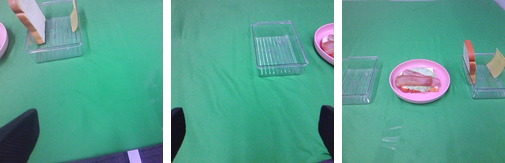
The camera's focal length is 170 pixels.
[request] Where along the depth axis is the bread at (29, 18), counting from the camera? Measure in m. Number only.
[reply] 0.397
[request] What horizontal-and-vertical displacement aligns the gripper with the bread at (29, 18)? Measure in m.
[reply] left 0.158, up 0.054
